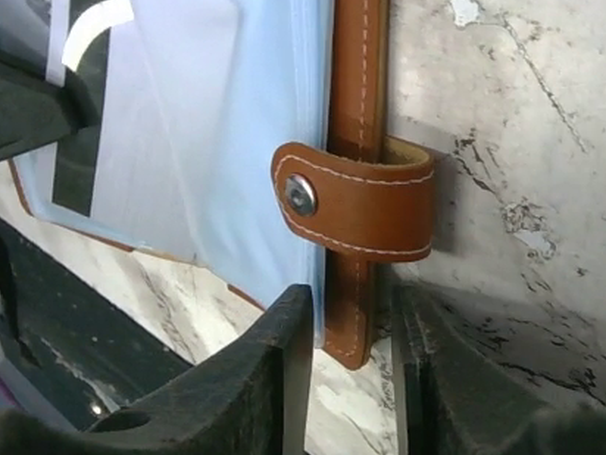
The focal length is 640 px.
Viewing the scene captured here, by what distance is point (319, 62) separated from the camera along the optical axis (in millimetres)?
132

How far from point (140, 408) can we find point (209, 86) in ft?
0.318

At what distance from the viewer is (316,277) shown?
0.513 ft

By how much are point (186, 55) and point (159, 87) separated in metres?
0.015

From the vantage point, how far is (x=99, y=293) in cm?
29.7

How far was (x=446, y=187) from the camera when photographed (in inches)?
5.14

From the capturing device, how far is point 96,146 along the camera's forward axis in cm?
19.4

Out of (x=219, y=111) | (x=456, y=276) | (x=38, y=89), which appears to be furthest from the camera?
(x=38, y=89)

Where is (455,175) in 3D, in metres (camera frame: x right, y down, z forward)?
(0.031, -0.011, 0.128)

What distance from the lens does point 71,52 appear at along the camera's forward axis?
0.183 metres

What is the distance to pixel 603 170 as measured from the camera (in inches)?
4.10

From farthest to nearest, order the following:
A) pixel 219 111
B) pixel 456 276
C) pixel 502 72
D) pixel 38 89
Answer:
pixel 38 89 > pixel 219 111 > pixel 456 276 > pixel 502 72

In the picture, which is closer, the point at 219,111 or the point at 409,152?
the point at 409,152

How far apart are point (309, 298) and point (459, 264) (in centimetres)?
3.3

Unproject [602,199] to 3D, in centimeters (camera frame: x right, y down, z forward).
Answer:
(5.2, -0.5, 10.6)

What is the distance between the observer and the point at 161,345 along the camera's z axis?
0.268m

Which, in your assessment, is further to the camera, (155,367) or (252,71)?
(155,367)

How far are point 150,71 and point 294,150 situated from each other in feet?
0.194

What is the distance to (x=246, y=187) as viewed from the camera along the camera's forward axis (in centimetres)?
16.5

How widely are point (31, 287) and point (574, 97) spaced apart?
325 mm

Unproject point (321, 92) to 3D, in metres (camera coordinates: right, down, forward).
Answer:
(0.004, -0.029, 0.135)

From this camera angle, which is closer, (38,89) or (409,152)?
(409,152)

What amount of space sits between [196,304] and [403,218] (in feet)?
0.404
